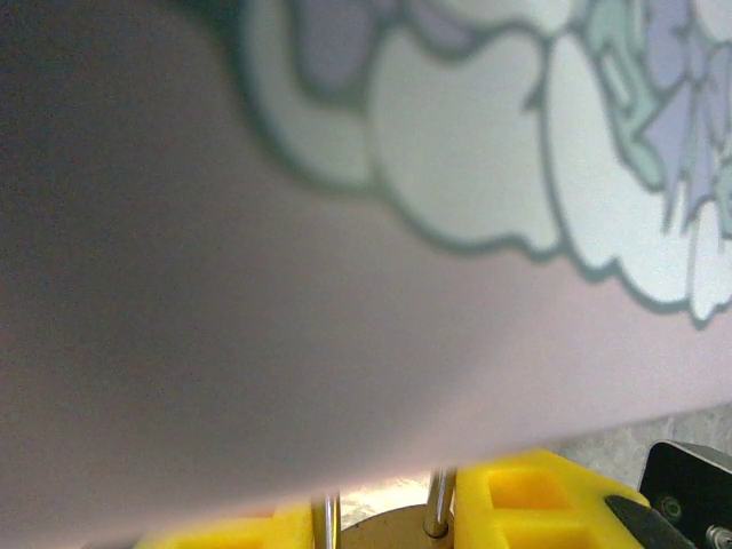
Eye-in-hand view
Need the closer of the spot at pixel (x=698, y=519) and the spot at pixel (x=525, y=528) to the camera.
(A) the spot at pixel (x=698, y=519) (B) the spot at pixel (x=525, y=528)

(B)

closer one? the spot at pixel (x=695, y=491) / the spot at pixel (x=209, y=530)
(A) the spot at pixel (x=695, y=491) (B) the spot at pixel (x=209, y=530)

(B)

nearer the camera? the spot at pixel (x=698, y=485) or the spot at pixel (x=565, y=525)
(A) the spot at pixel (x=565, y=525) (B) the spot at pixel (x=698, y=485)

(A)

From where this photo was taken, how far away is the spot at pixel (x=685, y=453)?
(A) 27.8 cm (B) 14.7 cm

(B)

